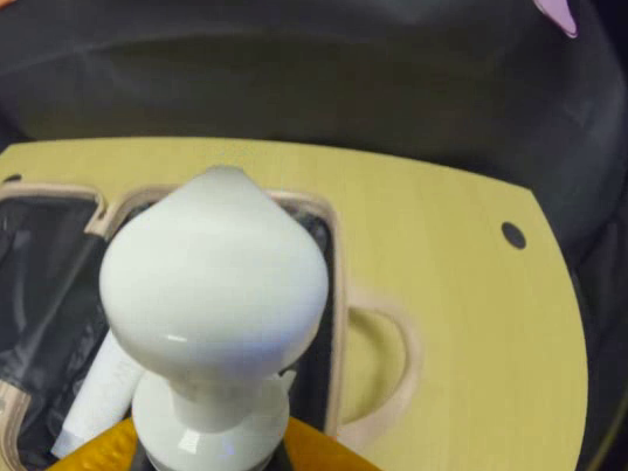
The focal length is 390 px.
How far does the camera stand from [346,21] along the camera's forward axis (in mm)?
511

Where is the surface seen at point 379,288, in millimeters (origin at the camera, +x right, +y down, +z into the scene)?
(71, 60, 399)

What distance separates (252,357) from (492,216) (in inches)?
20.53

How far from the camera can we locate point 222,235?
0.224 feet

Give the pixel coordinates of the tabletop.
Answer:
(487,345)

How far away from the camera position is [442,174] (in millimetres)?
559

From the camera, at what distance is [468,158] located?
2.305ft

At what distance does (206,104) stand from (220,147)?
3.36 inches

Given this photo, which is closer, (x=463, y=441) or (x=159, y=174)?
(x=463, y=441)

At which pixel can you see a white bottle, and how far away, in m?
[214,286], 0.060 m

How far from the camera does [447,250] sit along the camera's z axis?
0.446 m

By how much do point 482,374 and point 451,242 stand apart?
18.6cm

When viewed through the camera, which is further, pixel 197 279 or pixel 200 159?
pixel 200 159

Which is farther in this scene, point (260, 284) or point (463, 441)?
point (463, 441)

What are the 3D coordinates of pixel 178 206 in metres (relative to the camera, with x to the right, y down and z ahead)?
(-0.026, -0.007, 0.073)

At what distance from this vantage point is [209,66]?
515mm

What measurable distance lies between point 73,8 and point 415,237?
0.567 meters

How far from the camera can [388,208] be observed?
1.611 feet

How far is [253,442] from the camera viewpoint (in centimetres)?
9.1
